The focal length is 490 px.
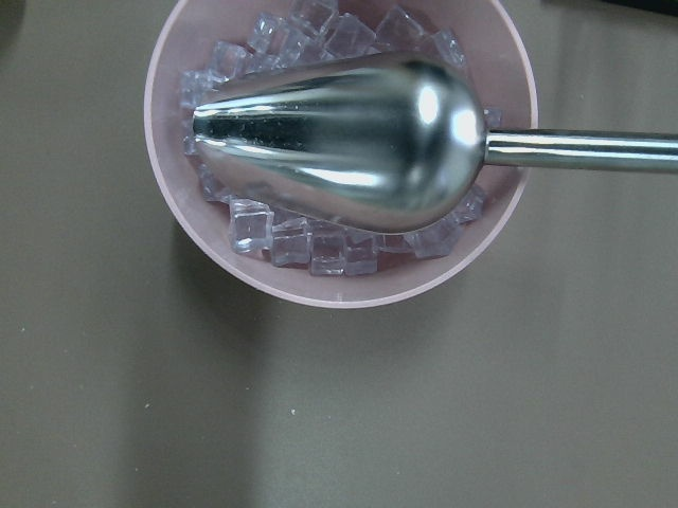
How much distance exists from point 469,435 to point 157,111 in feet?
0.95

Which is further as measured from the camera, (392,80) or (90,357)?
(90,357)

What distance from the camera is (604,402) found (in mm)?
350

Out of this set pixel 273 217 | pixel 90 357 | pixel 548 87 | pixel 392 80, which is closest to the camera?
pixel 392 80

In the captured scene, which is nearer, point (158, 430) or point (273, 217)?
point (273, 217)

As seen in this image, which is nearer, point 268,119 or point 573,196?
point 268,119

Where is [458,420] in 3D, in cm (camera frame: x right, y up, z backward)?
(8.3, -11.8, -34.4)

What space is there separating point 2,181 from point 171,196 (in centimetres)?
17.3

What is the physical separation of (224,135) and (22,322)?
20.6cm

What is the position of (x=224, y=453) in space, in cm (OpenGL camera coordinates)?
(-8.0, -13.8, -33.5)

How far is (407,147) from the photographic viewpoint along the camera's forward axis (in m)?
0.23

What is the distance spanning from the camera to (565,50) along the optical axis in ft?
1.17

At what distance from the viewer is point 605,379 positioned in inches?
13.82

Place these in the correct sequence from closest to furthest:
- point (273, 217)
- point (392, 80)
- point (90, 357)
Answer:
point (392, 80) < point (273, 217) < point (90, 357)

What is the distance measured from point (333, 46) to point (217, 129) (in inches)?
3.70

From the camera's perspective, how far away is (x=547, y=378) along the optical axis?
0.35 m

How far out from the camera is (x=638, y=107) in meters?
0.36

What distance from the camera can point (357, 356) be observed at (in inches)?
13.46

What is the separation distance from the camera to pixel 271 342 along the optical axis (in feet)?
1.11

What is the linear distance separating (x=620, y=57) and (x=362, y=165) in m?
0.25

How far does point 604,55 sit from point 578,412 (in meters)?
0.26

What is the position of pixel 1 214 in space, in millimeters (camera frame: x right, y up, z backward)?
(-230, 26, -332)

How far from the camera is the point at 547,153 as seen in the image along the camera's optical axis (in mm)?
234
